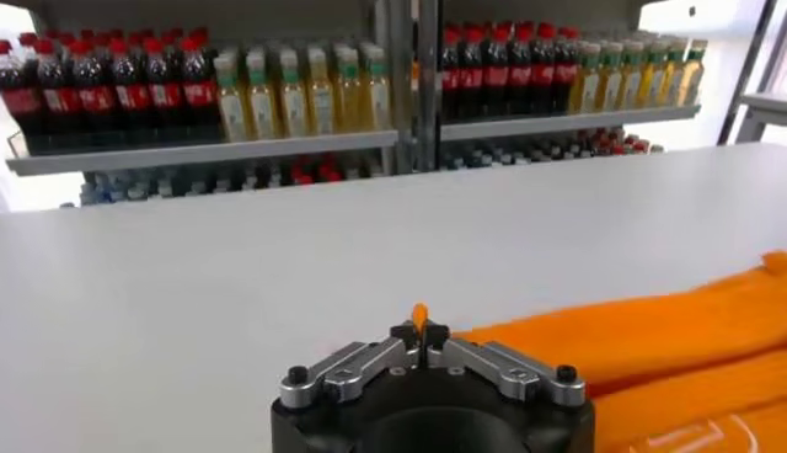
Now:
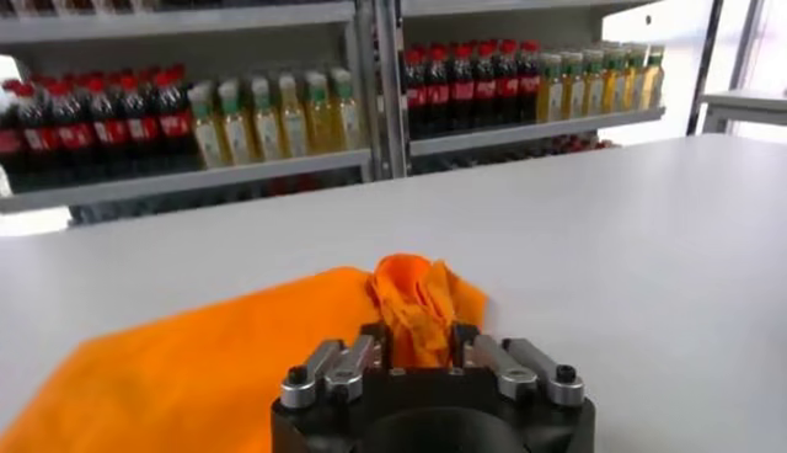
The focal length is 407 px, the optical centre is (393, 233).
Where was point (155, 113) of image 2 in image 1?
[179, 80]
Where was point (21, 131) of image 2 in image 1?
[40, 90]
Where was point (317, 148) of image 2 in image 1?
[344, 126]
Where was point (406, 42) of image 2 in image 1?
[440, 20]
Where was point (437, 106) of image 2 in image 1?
[469, 90]
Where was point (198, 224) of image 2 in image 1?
[242, 209]
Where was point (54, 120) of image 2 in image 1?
[75, 80]
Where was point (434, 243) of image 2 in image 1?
[499, 248]
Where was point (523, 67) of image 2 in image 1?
[561, 54]
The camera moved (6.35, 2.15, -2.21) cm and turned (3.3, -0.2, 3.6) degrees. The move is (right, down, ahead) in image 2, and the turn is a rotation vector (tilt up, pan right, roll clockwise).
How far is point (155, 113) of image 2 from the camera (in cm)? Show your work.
Match in image 1: (179, 80)
Lens distortion: small
Without the rotation = (179, 80) rotated by (-3.3, 0.2, -3.6) degrees = (177, 120)
Shift in x = 177 - 155 = 22 px
Pixels from centre = 177 - 393 = -216 px
Depth = (focal length * move right - pixels from centre * move ahead) / shift = (407 * 6.35 - (-216) * (-2.21)) / 22 = (2584.45 - 477.36) / 22 = 2107.09 / 22 = 95.8 cm
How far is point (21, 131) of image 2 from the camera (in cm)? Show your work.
Match in image 1: (40, 90)
Lens distortion: small
Without the rotation = (40, 90) rotated by (-3.3, 0.2, -3.6) degrees = (41, 138)
Shift in x = 41 - 21 = 20 px
Pixels from centre = 41 - 393 = -352 px
Depth = (focal length * move right - pixels from centre * move ahead) / shift = (407 * 6.35 - (-352) * (-2.21)) / 20 = (2584.45 - 777.92) / 20 = 1806.53 / 20 = 90.3 cm
